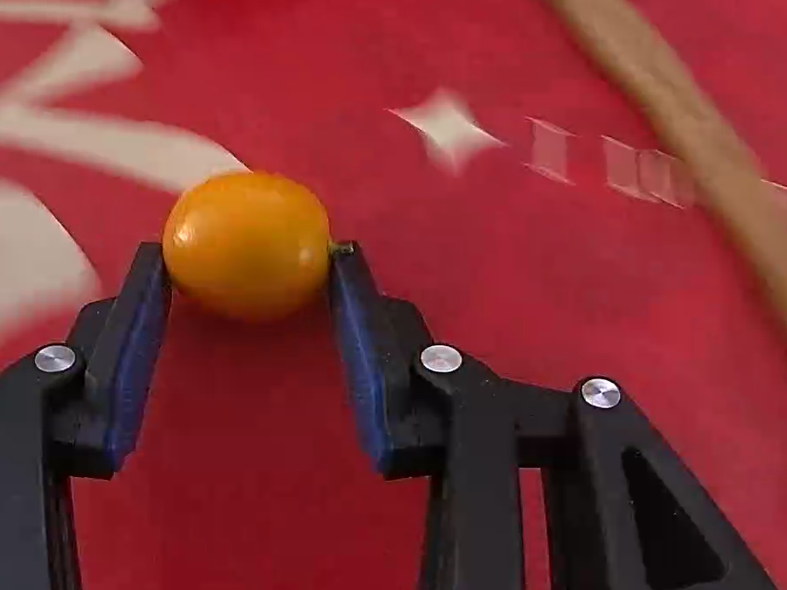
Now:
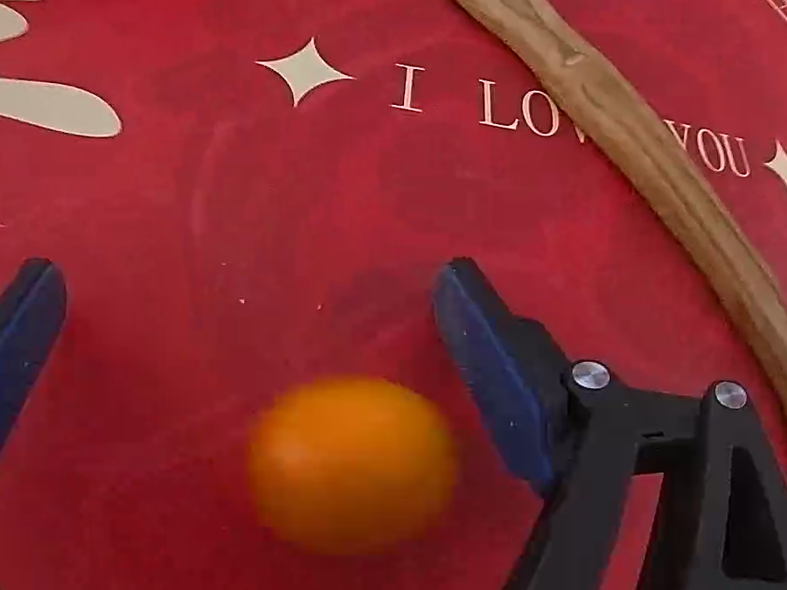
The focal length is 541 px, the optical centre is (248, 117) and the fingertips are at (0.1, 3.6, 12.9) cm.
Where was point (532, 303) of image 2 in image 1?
[654, 388]
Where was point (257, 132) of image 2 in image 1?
[395, 195]
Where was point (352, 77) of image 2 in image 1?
[486, 132]
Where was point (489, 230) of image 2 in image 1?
[623, 311]
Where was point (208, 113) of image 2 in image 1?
[341, 170]
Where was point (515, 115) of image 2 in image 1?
[642, 181]
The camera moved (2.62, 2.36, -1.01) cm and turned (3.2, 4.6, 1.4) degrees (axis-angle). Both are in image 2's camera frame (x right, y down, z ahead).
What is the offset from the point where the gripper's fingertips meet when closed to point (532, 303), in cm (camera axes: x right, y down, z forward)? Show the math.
Same point in image 1: (654, 388)
Lens distortion: too large to triangulate
Estimated depth ≈ 11.2 cm
Right of the camera ≈ 6.8 cm
Down from the camera ≈ 4.5 cm
From the fingertips = (right, down, depth) − fingertips = (6.8, 4.5, 11.2) − (0.1, 3.6, 12.9) = (6.7, 0.9, -1.7) cm
Between the fingers? no
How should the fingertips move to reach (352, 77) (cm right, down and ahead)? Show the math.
Same point in image 1: (486, 132)
Lens distortion: too large to triangulate
Estimated depth ≈ 15.9 cm
Right of the camera = (x − centre x) × depth ÷ focal length = (352 − 248) × 15.9 ÷ 541 = 3.1 cm
Down from the camera = (y − centre y) × depth ÷ focal length = (77 − 117) × 15.9 ÷ 541 = -1.2 cm
From the fingertips = (right, down, depth) − fingertips = (3.1, -1.2, 15.9) − (0.1, 3.6, 12.9) = (3.0, -4.8, 3.0) cm
Between the fingers? no
